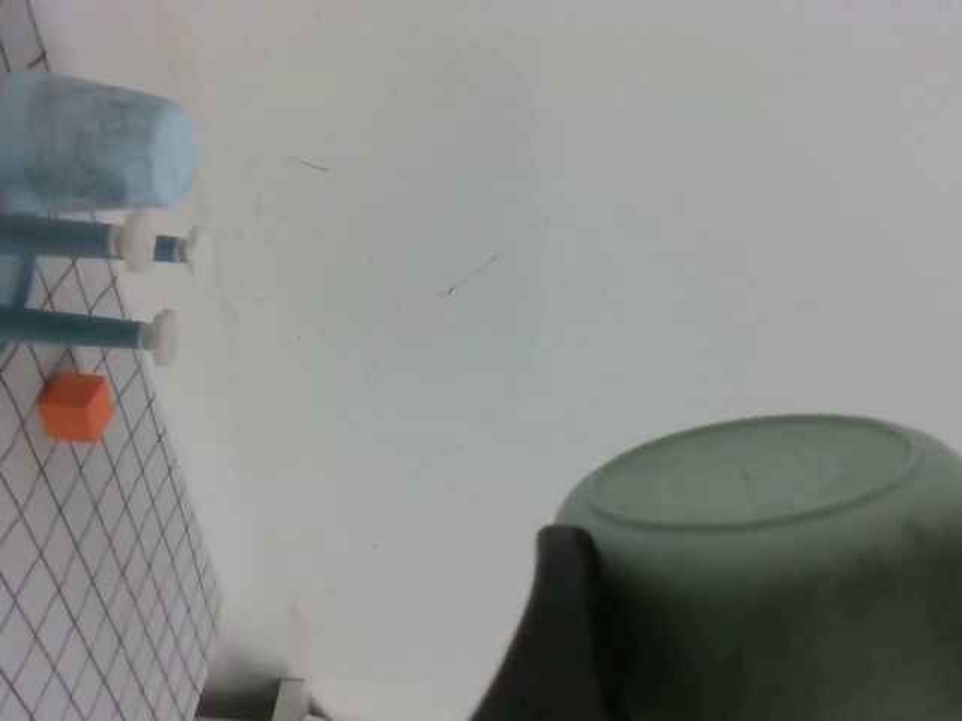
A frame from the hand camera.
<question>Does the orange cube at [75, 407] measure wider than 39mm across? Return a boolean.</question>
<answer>True</answer>
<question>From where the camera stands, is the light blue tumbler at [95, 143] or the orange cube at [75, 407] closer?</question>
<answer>light blue tumbler</answer>
